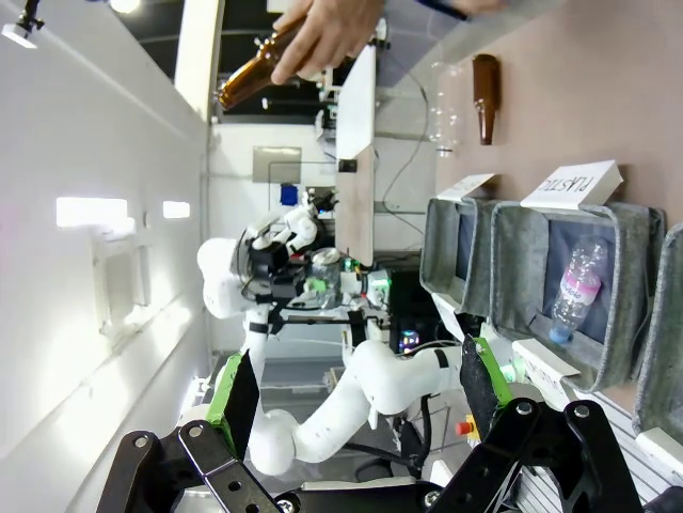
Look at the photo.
How far does the surface at (x=551, y=135) lie from the point of view of this shot in m?

0.56

I wonder if the surface at (x=221, y=48) is further away from the camera than the surface at (x=173, y=144). Reply YES or NO.

YES

what is distance of the surface at (x=134, y=316) to the camera
(Unit: m)

2.98

For my depth test, please say which of the surface at (x=560, y=191) and the surface at (x=18, y=389) is the farther object.

surface at (x=18, y=389)

How much distance separates the camera from the surface at (x=506, y=203) in m?

0.56

Give an estimate of the distance between the surface at (x=221, y=48) and the surface at (x=18, y=389). (Unit: m)

5.92

